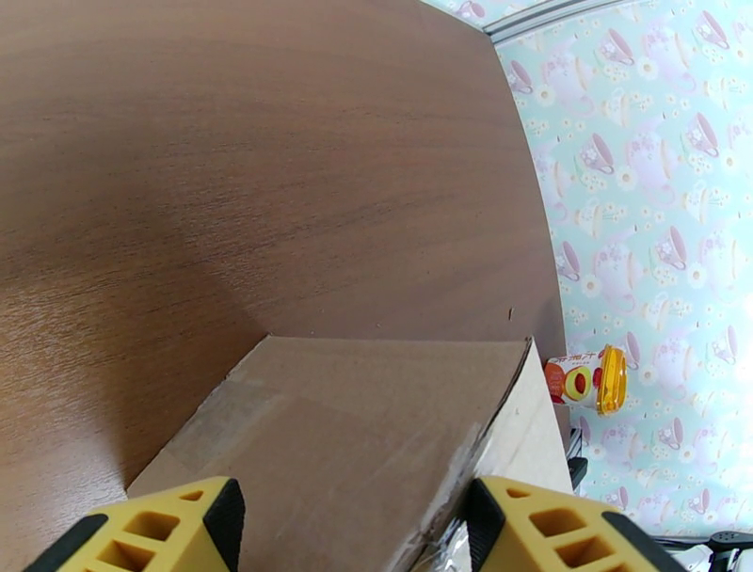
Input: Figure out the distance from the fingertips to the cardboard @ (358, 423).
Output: 4.1 cm
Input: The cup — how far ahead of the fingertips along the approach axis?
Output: 27.2 cm
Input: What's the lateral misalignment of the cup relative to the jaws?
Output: 29.2 cm right
